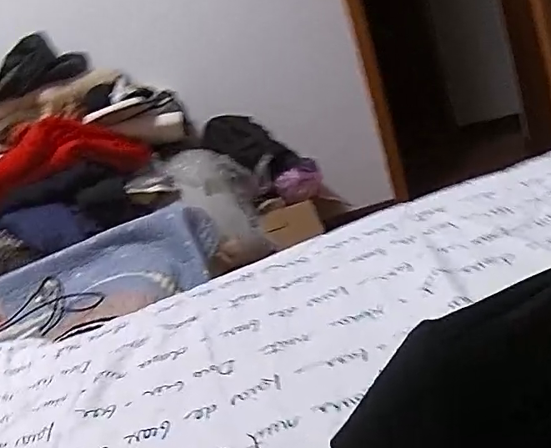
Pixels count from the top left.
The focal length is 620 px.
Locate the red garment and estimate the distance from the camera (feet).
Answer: (51, 158), 6.6 ft
